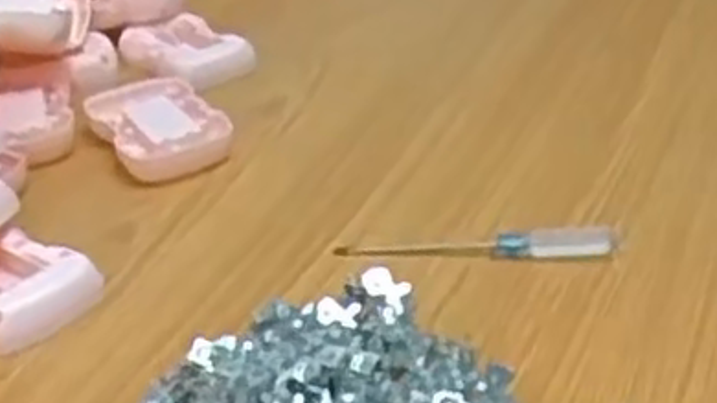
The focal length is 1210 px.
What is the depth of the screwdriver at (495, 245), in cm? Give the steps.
Edges: (336, 247), (617, 245)
Actual size across the line of sight ≈ 11.8 cm
Size in the image = √((617 - 336)² + (247 - 245)²) = 281 px
Distance from the camera = focal length × actual size / size in the image = 1210 × 11.8 / 281 = 50.8 cm
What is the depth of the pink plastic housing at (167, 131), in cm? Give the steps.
Edges: (88, 126), (234, 126)
Actual size across the line of sight ≈ 7.3 cm
Size in the image = 234 - 88 = 146 px
Distance from the camera = focal length × actual size / size in the image = 1210 × 7.3 / 146 = 60.5 cm
